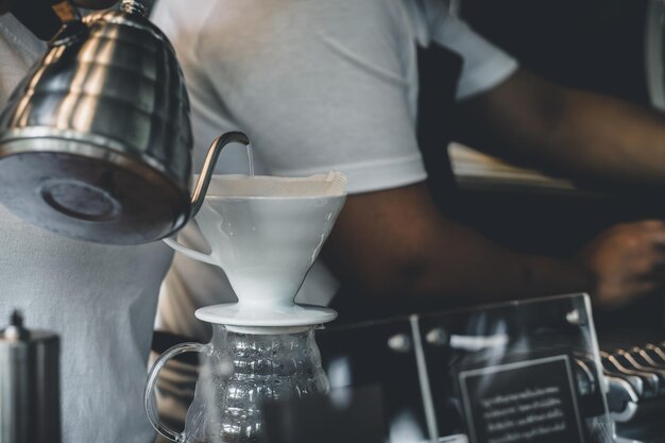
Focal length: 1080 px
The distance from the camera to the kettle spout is 70.5 cm.
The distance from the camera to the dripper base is 73.5 cm.
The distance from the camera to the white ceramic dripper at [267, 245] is 75.6 cm.
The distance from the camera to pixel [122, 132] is 61.7 cm.
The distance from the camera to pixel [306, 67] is 109.8 cm.
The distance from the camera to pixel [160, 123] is 64.1 cm.
